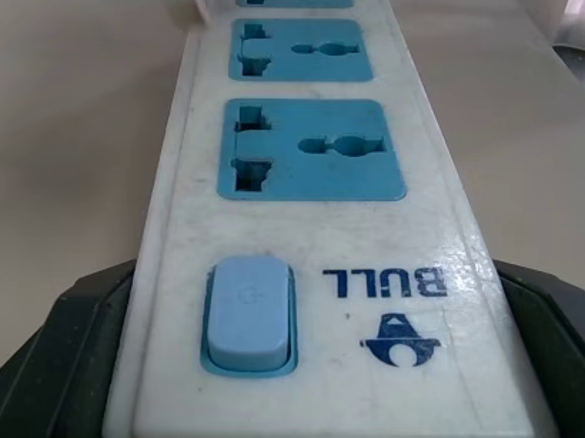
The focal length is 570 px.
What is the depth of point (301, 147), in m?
0.11
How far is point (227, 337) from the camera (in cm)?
7.2
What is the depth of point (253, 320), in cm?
7.4
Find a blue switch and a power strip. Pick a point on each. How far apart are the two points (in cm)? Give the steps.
Blue switch: at (248, 334), depth ≈ 7.3 cm
Power strip: at (326, 377), depth ≈ 7.2 cm
Gap in the image plane ≈ 1.1 cm
Depth gap = 7.3 - 7.2 = 0.1 cm
Total distance = √(gap in the image plane² + depth gap²) = √(1.1² + 0.1²) = 1.1 cm
